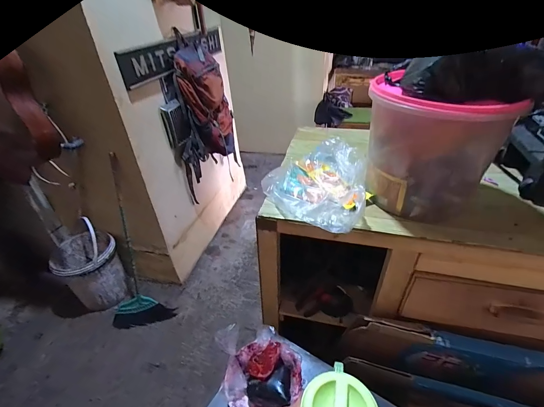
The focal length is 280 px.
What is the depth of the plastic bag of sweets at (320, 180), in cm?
64.1
